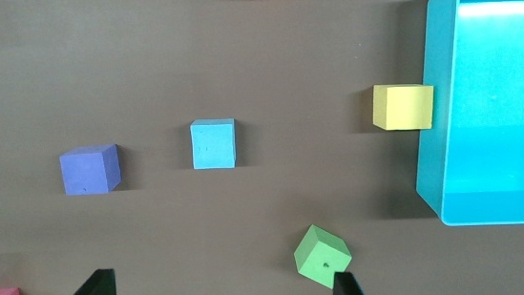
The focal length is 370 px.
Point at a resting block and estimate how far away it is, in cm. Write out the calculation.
Location: (90, 168)
Opposite edges: (62, 173), (119, 167)
Size in pixels = √((119 - 62)² + (173 - 167)²) = 57 px
True size ≈ 8.0 cm
Distance from the camera = focal length × true size / size in pixels = 370 × 8.0 / 57 = 51.9 cm
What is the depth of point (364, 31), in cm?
54.2
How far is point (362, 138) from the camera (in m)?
0.575
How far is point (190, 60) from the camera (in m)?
0.551
